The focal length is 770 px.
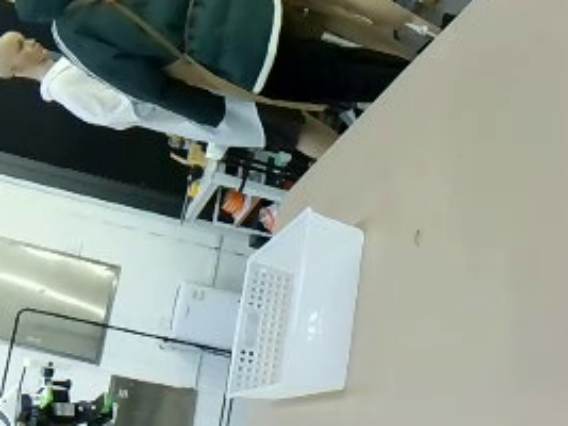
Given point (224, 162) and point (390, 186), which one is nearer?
point (390, 186)

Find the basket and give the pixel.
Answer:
(294, 309)

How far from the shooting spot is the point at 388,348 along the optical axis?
0.765m

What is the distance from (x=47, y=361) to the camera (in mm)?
4181

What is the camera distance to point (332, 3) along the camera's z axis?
2562 millimetres

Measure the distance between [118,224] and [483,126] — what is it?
157.25 inches

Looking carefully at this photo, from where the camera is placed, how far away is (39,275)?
428.7cm

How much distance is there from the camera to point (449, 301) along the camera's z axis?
66.4 centimetres

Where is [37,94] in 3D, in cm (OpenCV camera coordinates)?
(-149.9, -72.0, 450.7)

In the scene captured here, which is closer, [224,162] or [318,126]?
[318,126]

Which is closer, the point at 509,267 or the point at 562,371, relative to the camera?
the point at 562,371

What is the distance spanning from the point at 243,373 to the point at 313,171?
0.330m

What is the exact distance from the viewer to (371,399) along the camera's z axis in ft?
2.536

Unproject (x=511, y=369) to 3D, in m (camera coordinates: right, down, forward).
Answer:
(0.167, 0.115, 0.544)

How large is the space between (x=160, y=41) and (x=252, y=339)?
4.240ft

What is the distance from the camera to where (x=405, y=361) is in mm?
722

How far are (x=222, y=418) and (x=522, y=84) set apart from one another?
399.4 centimetres

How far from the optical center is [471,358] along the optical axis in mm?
604
